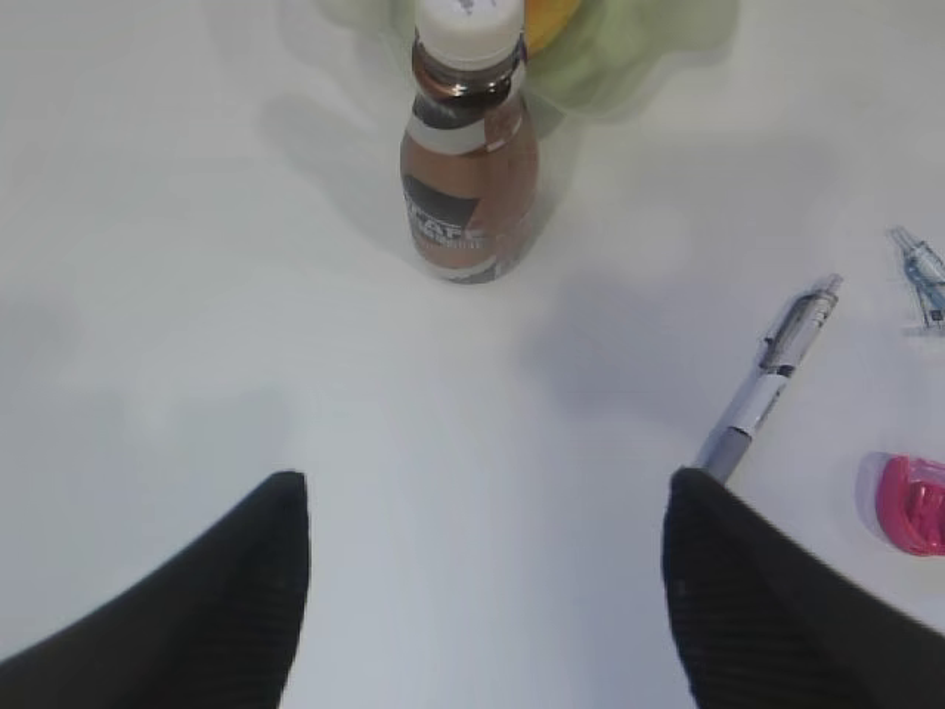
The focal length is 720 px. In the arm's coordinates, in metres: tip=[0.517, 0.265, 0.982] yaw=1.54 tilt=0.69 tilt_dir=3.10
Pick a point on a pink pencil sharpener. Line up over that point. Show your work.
Pink pencil sharpener: pixel (910, 495)
Going straight down, the gripper lands at: (472, 555)
Offset right in the image ~ 0.185 m
Offset up in the image ~ 0.028 m
Image right, in the arm's axes = (cos(yaw), sin(yaw)) = (cos(1.54), sin(1.54)) = (0.031, 1.000)
Image up, in the arm's axes = (-sin(yaw), cos(yaw)) = (-1.000, 0.031)
Move = offset right * image right + offset up * image up = 0.185 * (0.031, 1.000) + 0.028 * (-1.000, 0.031) = (-0.022, 0.186) m
New position = tip + move = (0.517, 0.265) + (-0.022, 0.186) = (0.495, 0.451) m
Distance to move = sqrt((-0.022)**2 + 0.186**2) = 0.187 m
Lined up to begin with (within 0.02 m)? 0.187 >= 0.02, so no
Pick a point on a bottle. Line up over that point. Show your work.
Bottle: pixel (470, 146)
Going straight down, the gripper lands at: (472, 555)
Offset right in the image ~ -0.004 m
Offset up in the image ~ 0.135 m
Image right, in the arm's axes = (cos(yaw), sin(yaw)) = (cos(1.54), sin(1.54)) = (0.031, 1.000)
Image up, in the arm's axes = (-sin(yaw), cos(yaw)) = (-1.000, 0.031)
Move = offset right * image right + offset up * image up = -0.004 * (0.031, 1.000) + 0.135 * (-1.000, 0.031) = (-0.135, 0.000) m
New position = tip + move = (0.517, 0.265) + (-0.135, 0.000) = (0.382, 0.265) m
Distance to move = sqrt((-0.135)**2 + 0.000**2) = 0.135 m
Lined up to begin with (within 0.02 m)? 0.135 >= 0.02, so no
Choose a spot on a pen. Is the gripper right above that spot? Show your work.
Pen: pixel (795, 333)
Going straight down, the gripper lands at: (472, 555)
Offset right in the image ~ 0.149 m
Offset up in the image ~ 0.103 m
Image right, in the arm's axes = (cos(yaw), sin(yaw)) = (cos(1.54), sin(1.54)) = (0.031, 1.000)
Image up, in the arm's axes = (-sin(yaw), cos(yaw)) = (-1.000, 0.031)
Move = offset right * image right + offset up * image up = 0.149 * (0.031, 1.000) + 0.103 * (-1.000, 0.031) = (-0.098, 0.152) m
New position = tip + move = (0.517, 0.265) + (-0.098, 0.152) = (0.419, 0.417) m
Distance to move = sqrt((-0.098)**2 + 0.152**2) = 0.181 m
Lined up (within 0.02 m)? 0.181 >= 0.02, so no
